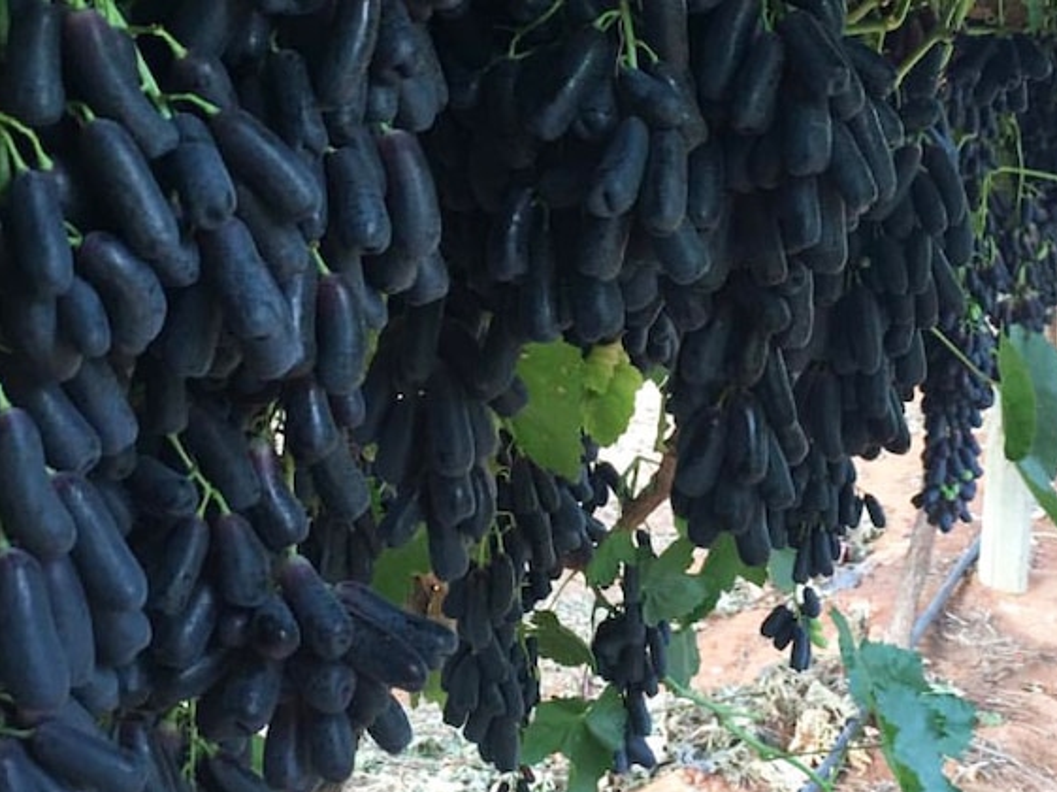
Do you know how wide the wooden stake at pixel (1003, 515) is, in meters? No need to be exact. Around 0.09 m across.
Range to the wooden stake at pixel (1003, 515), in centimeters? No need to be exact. 410 cm or so.
